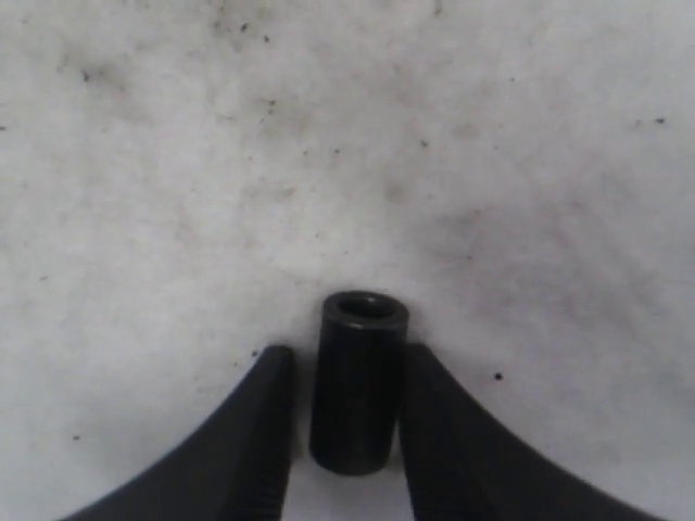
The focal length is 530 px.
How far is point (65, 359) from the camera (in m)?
0.12
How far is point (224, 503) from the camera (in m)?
0.06
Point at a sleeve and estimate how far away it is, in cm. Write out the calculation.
Pixel: (358, 391)
Endpoints: (348, 475), (369, 292)
Size in pixels = √((369 - 348)² + (475 - 292)²) = 184 px
Actual size ≈ 3.8 cm
Distance from the camera = focal length · actual size / size in pixels = 530 · 3.8 / 184 = 10.9 cm
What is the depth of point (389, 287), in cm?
11.6
